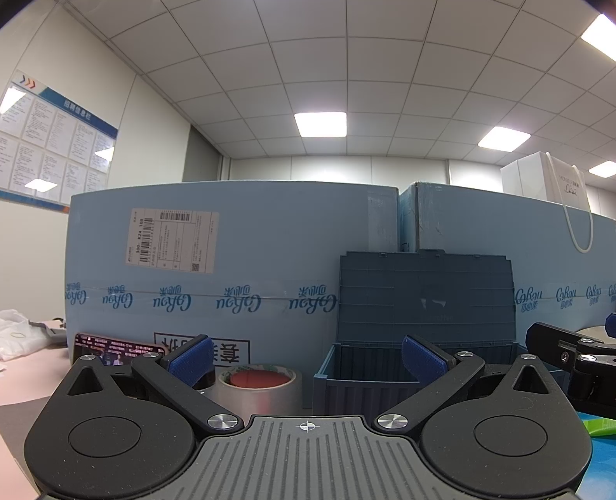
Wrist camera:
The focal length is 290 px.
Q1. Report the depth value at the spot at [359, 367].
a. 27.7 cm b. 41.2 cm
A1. a.

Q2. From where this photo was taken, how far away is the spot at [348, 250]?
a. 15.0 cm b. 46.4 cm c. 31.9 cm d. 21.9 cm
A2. c.

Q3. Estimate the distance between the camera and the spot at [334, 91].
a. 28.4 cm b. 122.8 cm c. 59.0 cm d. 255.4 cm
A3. d.

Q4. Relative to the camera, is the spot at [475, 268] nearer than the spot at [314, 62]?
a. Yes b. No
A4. a.

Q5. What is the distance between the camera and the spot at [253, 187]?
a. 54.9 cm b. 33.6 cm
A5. b.

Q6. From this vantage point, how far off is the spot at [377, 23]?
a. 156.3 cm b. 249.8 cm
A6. a.

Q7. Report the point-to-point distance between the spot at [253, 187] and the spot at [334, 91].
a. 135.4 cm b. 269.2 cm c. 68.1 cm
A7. b.

